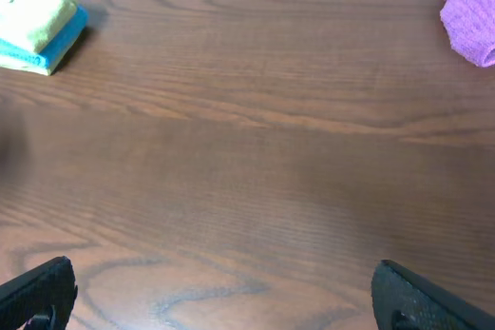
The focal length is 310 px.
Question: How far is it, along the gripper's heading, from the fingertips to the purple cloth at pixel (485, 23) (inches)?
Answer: 12.2

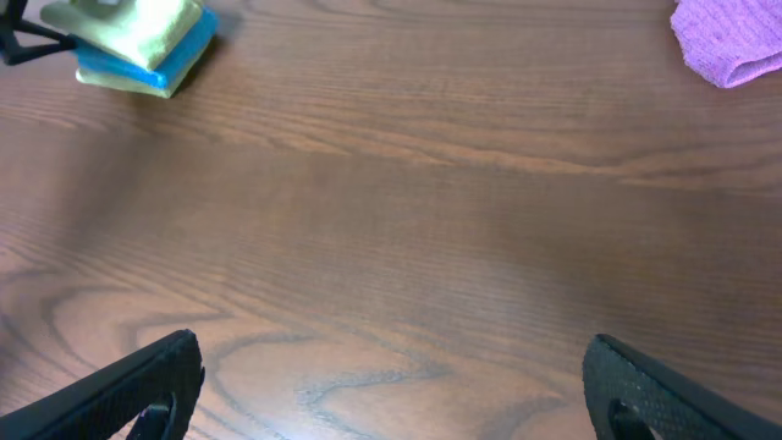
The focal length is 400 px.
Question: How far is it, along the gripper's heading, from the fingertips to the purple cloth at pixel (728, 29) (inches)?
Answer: 12.3

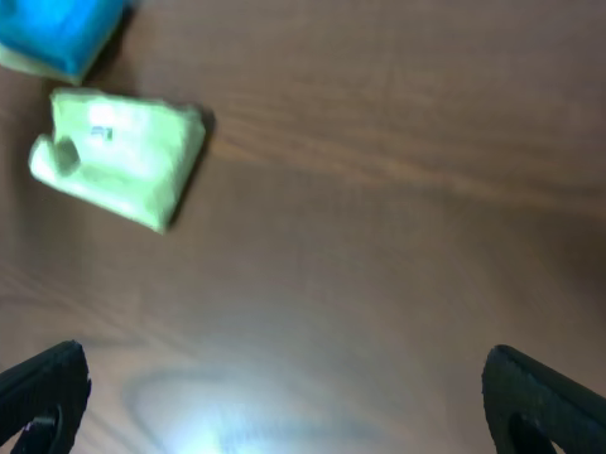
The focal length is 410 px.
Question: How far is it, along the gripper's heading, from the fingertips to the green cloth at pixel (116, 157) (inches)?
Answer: 11.8

